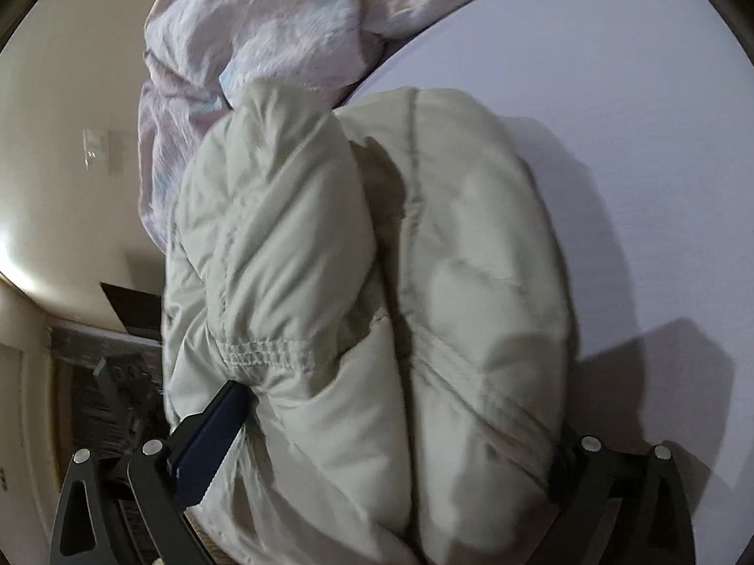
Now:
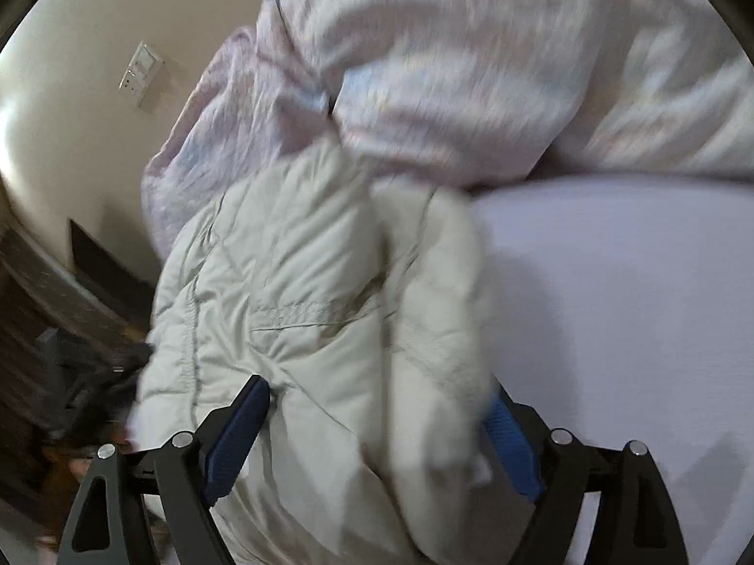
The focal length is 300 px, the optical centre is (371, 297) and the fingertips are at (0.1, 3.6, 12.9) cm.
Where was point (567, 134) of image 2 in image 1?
[368, 24]
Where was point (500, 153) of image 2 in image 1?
[330, 69]
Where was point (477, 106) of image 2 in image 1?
[294, 48]
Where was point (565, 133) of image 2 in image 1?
[364, 25]
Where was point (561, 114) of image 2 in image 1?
[347, 16]
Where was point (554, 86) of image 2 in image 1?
[331, 3]
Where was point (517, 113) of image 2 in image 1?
[319, 36]
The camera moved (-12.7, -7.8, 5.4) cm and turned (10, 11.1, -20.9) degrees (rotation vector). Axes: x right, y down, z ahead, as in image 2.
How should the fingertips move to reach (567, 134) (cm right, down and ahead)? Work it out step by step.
Same point in image 1: (368, 24)
Lens distortion: too large to triangulate
Estimated depth ≈ 19.3 cm
Right of the camera ≈ 17.3 cm
Down from the camera ≈ -14.4 cm
From the fingertips = (right, down, depth) − fingertips = (17.3, -14.4, 19.3) − (0.1, 3.6, 12.9) = (17.2, -18.0, 6.4) cm
Between the fingers? no
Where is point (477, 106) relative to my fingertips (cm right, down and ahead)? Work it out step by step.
Same point in image 1: (294, 48)
Lens distortion: too large to triangulate
Estimated depth ≈ 20.7 cm
Right of the camera ≈ 9.1 cm
Down from the camera ≈ -16.4 cm
From the fingertips = (right, down, depth) − fingertips = (9.1, -16.4, 20.7) − (0.1, 3.6, 12.9) = (9.0, -20.0, 7.8) cm
Between the fingers? no
